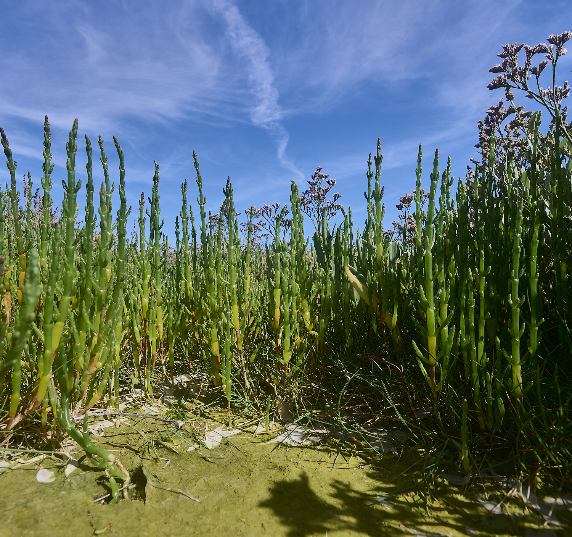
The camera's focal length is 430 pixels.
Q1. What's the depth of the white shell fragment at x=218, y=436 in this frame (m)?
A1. 0.328 m

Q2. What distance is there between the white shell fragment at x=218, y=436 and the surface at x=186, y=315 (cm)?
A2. 14.7 cm

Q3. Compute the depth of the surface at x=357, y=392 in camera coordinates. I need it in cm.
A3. 36.0 cm

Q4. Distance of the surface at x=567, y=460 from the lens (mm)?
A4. 249 mm

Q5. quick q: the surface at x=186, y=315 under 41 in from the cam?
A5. yep

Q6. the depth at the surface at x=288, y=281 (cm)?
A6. 36.0 cm

